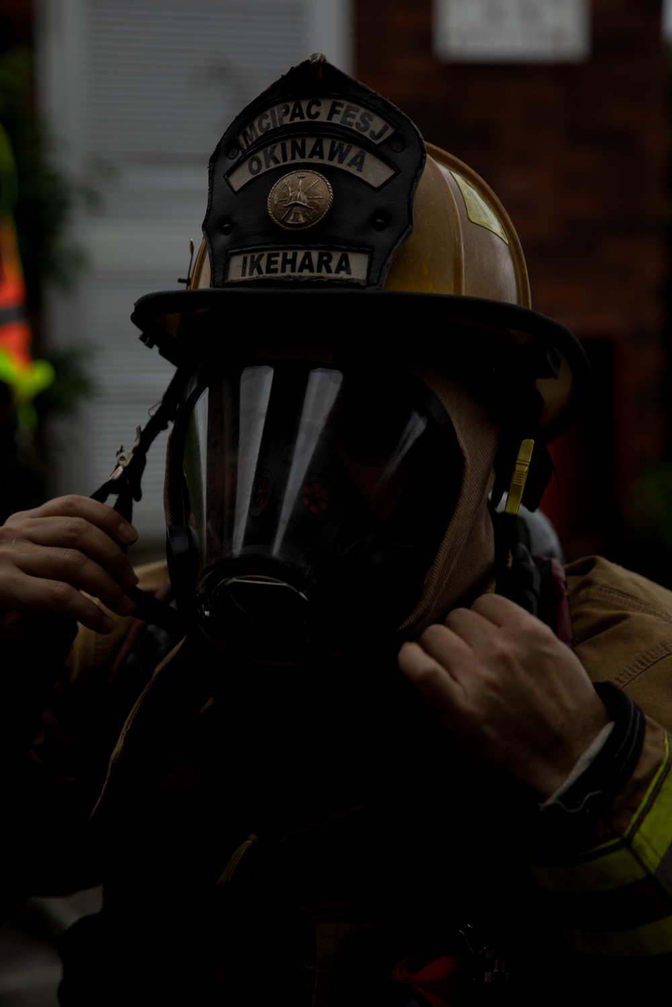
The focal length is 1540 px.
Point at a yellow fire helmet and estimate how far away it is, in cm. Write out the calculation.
Location: (365, 259)
Edges: (213, 166), (583, 388)
Size in the image = √((583 - 213)² + (388 - 166)²) = 431 px
Actual size ≈ 28.4 cm
Distance = focal length × actual size / size in the image = 1540 × 28.4 / 431 = 101.5 cm
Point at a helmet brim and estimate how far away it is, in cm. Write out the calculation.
Location: (377, 334)
Edges: (135, 306), (586, 358)
Size in the image = √((586 - 135)² + (358 - 306)²) = 454 px
Actual size ≈ 30.1 cm
Distance = focal length × actual size / size in the image = 1540 × 30.1 / 454 = 102.1 cm
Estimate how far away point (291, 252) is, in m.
0.996
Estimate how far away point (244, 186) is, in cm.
102.3
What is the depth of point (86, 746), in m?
1.132
